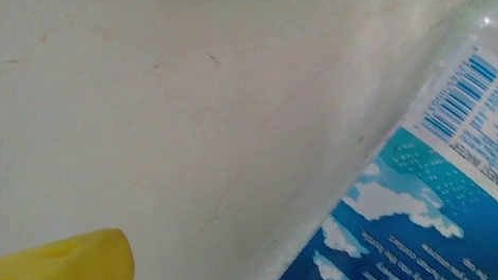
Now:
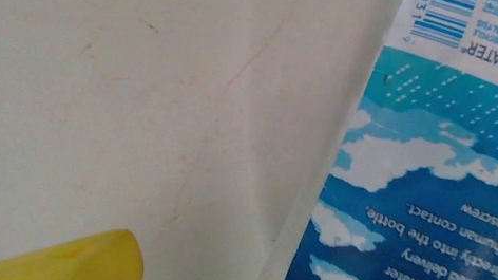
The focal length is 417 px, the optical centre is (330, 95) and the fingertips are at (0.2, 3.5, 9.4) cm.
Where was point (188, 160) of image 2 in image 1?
[231, 171]
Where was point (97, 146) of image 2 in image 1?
[154, 150]
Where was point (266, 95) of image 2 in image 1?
[300, 127]
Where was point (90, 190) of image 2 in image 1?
[143, 187]
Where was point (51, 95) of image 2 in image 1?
[117, 102]
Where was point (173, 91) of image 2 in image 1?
[225, 113]
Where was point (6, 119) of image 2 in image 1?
[74, 118]
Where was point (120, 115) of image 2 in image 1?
[177, 127]
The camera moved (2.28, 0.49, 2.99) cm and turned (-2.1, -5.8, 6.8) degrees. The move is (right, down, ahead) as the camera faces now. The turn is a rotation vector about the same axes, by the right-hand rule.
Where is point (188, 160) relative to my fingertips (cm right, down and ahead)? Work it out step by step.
Same point in image 1: (231, 171)
Lens distortion: small
With the camera's turn undone = (231, 171) rotated by (2.1, 5.8, -6.8) degrees = (284, 163)
Disparity in x = 284 - 188 = 96 px
Pixels from centre = 284 - 330 = -46 px
Depth = (focal length * move right - pixels from centre * move ahead) / disparity = (417 * 2.28 - (-46) * 2.99) / 96 = (950.76 - (-137.54)) / 96 = 1088.3 / 96 = 11.3 cm
Right of the camera = (x - centre x) * depth / focal length = (188 - 330) * 11.3 / 417 = -3.8 cm
Down from the camera = (y - centre y) * depth / focal length = (160 - 95) * 11.3 / 417 = 1.8 cm
From the fingertips = (right, down, depth) - fingertips = (-3.8, 1.8, 11.3) - (0.2, 3.5, 9.4) = (-4.0, -1.7, 1.9) cm
Would closing now pinch that exact spot? no
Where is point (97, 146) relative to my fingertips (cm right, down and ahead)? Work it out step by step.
Same point in image 1: (154, 150)
Lens distortion: small
With the camera's turn undone = (154, 150) rotated by (2.1, 5.8, -6.8) degrees = (209, 150)
Disparity in x = 209 - 97 = 112 px
Pixels from centre = 209 - 330 = -121 px
Depth = (focal length * move right - pixels from centre * move ahead) / disparity = (417 * 2.28 - (-121) * 2.99) / 112 = (950.76 - (-361.79)) / 112 = 1312.55 / 112 = 11.7 cm
Right of the camera = (x - centre x) * depth / focal length = (97 - 330) * 11.7 / 417 = -6.5 cm
Down from the camera = (y - centre y) * depth / focal length = (146 - 95) * 11.7 / 417 = 1.4 cm
From the fingertips = (right, down, depth) - fingertips = (-6.5, 1.4, 11.7) - (0.2, 3.5, 9.4) = (-6.7, -2.1, 2.3) cm
Would closing now pinch that exact spot? no
